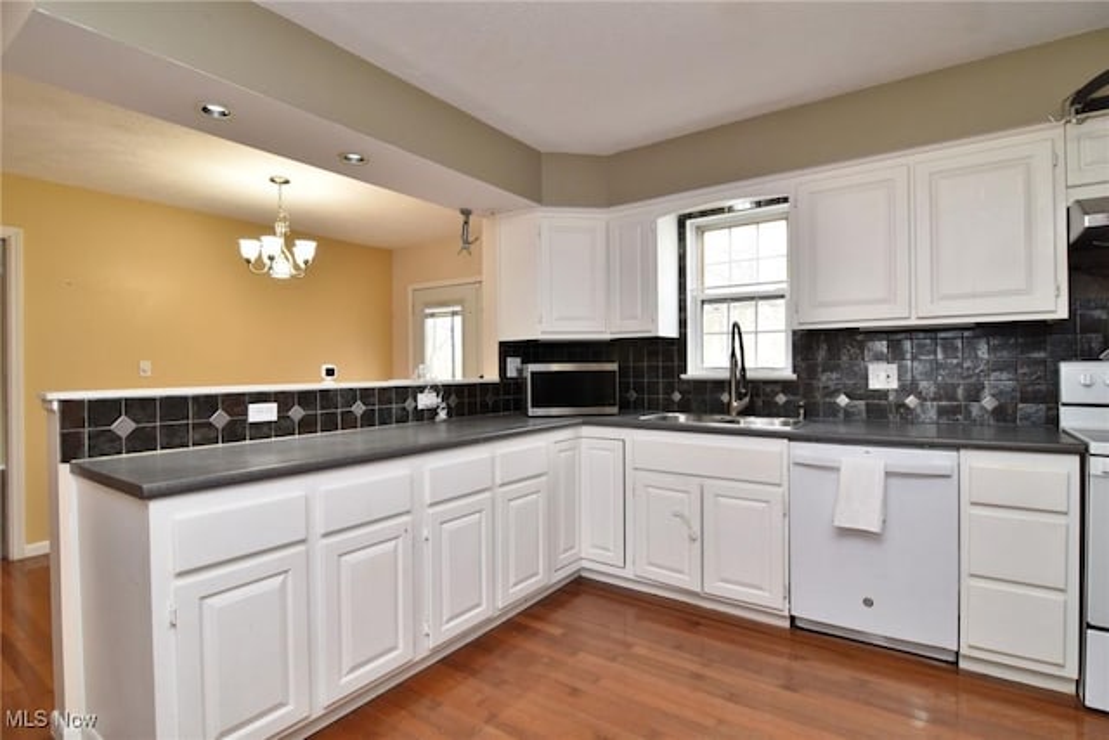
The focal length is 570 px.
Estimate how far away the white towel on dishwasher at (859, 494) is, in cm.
223.6
